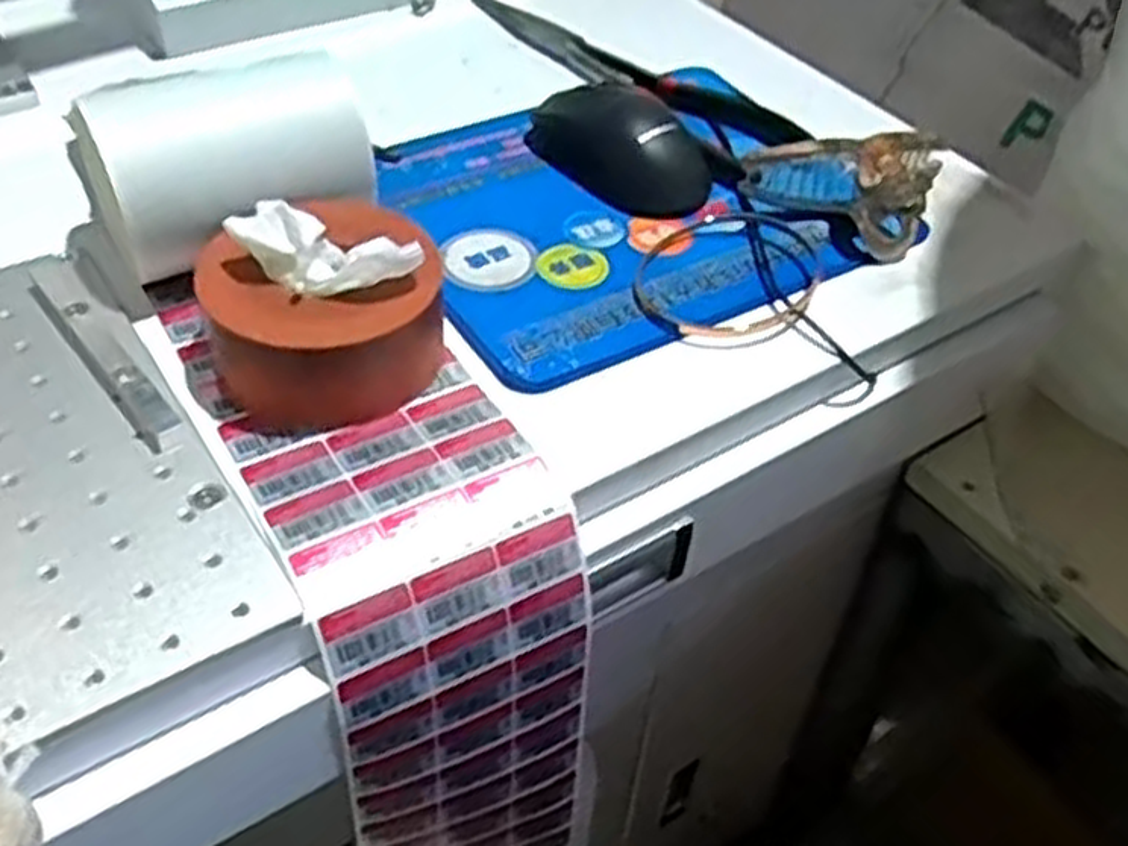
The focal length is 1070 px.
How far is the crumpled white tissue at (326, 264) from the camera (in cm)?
43.5
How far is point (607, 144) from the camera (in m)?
0.568
